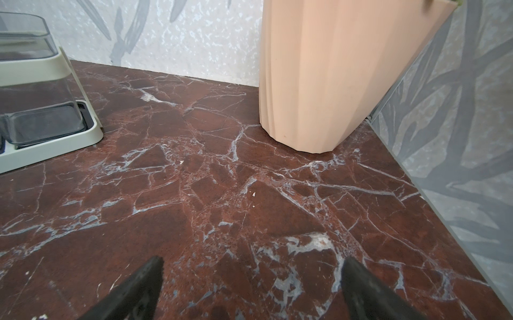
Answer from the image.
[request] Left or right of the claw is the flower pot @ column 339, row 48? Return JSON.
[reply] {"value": "right"}
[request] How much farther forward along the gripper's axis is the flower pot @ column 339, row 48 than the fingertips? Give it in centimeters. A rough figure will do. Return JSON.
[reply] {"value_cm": 13}
